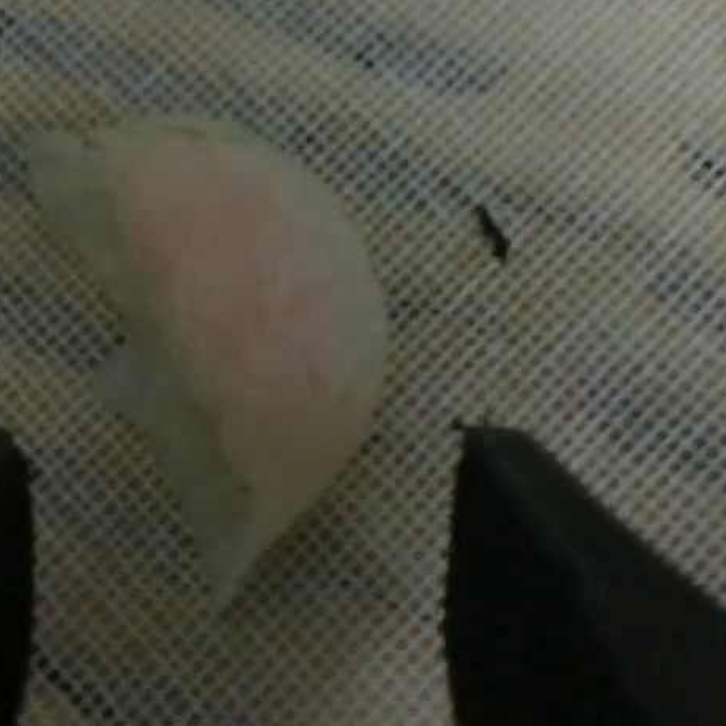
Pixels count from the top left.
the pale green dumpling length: 1.6 inches
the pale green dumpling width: 1.1 inches
